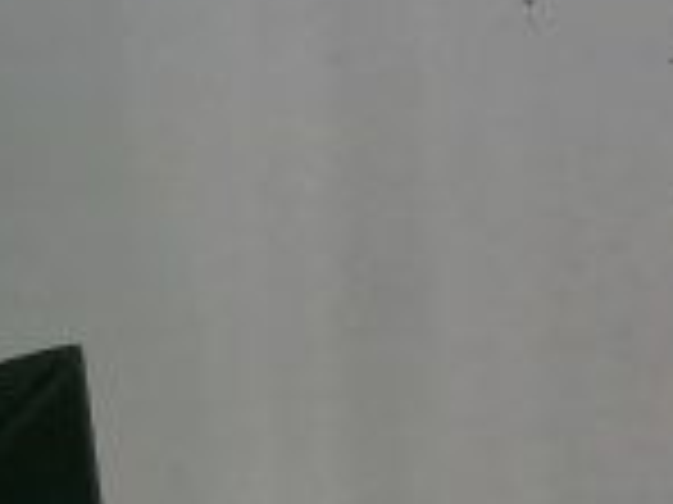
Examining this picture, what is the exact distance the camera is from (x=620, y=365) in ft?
0.77

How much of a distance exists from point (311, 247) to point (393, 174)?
0.03 meters

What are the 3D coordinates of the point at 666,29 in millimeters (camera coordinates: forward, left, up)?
(248, -84, 57)

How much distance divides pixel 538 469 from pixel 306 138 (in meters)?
0.10

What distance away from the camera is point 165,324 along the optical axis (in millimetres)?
235

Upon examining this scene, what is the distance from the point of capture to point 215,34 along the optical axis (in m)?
0.24

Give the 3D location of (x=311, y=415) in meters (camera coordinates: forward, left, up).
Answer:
(0.233, 0.005, -0.039)

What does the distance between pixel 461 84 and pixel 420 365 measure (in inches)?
2.75

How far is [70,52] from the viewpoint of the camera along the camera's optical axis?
244 mm

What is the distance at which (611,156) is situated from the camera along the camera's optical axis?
0.24 meters

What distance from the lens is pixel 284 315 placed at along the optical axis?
9.29 inches

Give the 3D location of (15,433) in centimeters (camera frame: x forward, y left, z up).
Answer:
(8.3, 2.5, -1.5)

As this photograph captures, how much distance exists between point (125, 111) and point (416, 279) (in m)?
0.08

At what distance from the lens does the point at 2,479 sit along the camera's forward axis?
0.08m

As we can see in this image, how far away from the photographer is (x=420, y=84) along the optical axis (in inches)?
9.63

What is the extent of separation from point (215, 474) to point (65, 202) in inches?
2.83

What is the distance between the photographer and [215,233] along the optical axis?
239mm

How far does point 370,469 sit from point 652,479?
6.9 cm
